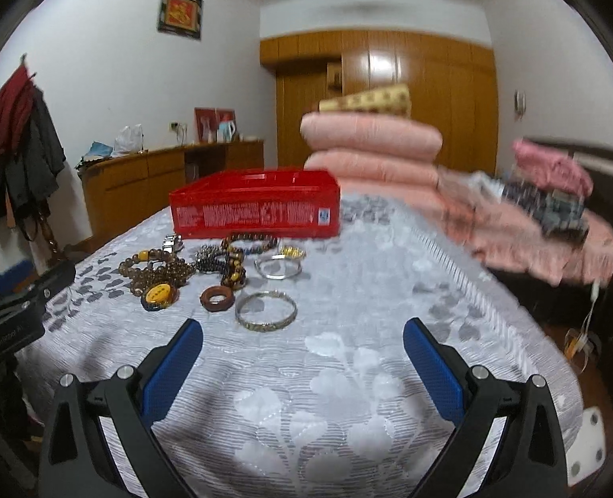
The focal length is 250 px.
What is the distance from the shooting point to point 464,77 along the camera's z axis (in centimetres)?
219.6

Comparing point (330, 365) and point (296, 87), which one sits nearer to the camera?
point (330, 365)

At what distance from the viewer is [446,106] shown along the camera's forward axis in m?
2.50

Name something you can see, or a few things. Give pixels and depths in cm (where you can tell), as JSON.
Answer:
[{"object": "silver bangle", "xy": [266, 310]}, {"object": "round yellow pendant", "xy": [160, 294], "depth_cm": 19.2}, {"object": "brown wooden ring", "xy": [217, 300]}, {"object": "red box", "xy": [256, 210], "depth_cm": 31.4}]

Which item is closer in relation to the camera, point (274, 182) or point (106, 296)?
point (106, 296)

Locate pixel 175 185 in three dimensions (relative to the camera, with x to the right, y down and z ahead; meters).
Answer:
(-1.037, -0.510, 1.714)

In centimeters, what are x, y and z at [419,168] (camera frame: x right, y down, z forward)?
(49.6, -35.4, 95.7)

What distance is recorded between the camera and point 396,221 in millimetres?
390

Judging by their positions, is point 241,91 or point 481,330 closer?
point 481,330

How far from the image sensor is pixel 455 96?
93.82 inches

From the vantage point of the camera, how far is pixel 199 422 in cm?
9.3

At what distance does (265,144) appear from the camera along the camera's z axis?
12.130 feet

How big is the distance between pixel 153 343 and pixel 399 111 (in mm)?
1220

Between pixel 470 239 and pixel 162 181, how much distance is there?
1.94m

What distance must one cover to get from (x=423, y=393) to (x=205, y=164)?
8.645ft

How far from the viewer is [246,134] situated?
3189 millimetres

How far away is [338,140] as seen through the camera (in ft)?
3.31

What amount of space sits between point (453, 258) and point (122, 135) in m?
1.95
